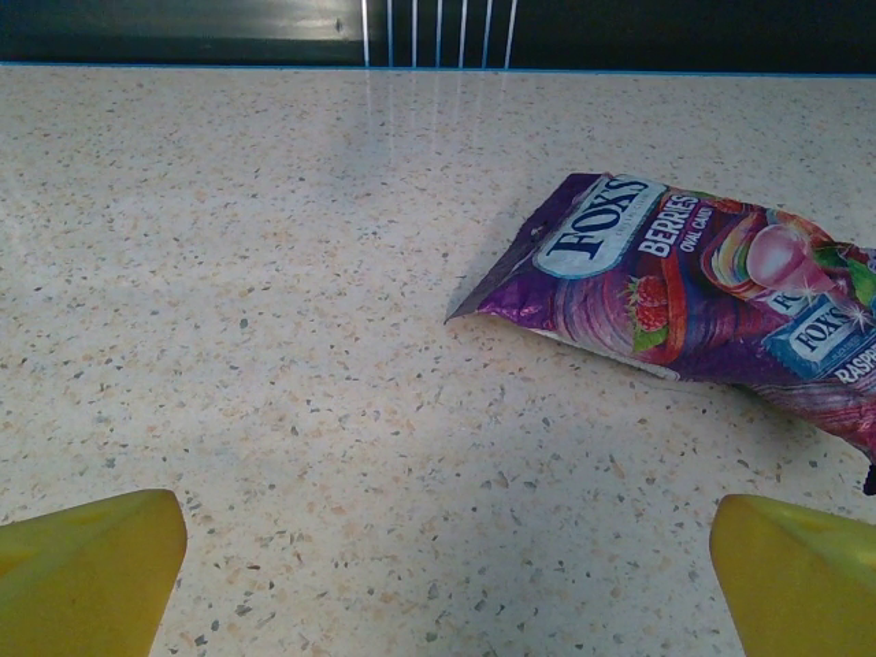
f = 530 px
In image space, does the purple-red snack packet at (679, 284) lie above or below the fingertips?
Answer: Above.
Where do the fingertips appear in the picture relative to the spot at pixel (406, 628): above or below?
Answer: Above.
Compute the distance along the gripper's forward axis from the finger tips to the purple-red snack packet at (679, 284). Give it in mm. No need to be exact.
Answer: 108mm.
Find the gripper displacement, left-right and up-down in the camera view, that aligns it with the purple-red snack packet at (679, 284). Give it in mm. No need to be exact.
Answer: Right 82mm, up 2mm.
